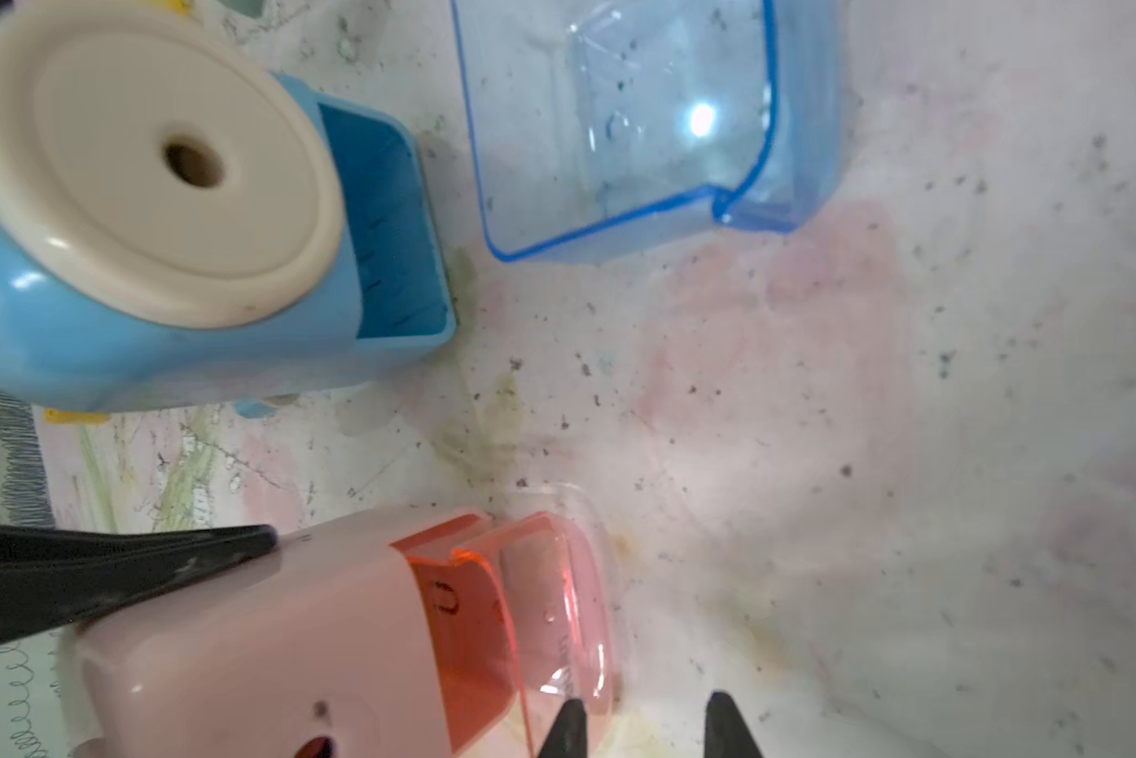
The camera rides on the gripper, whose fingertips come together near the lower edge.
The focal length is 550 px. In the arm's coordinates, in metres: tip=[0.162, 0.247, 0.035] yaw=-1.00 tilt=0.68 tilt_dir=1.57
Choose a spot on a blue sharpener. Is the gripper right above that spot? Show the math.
Blue sharpener: at (120, 192)
Spot straight below the gripper: (712, 656)
Gap right in the image ~ -0.063 m
Gap up in the image ~ 0.082 m
Image right, in the arm's axes = (cos(yaw), sin(yaw)) = (cos(-1.00), sin(-1.00)) = (0.540, -0.841)
Image up, in the arm's axes = (-sin(yaw), cos(yaw)) = (0.841, 0.540)
Move = gap right * image right + gap up * image up = -0.063 * (0.540, -0.841) + 0.082 * (0.841, 0.540) = (0.035, 0.097) m
New position = tip + move = (0.162, 0.247) + (0.035, 0.097) = (0.197, 0.344) m
Length of the move = sqrt(0.035**2 + 0.097**2) = 0.103 m
Lined up (within 0.02 m)? 0.103 >= 0.02, so no
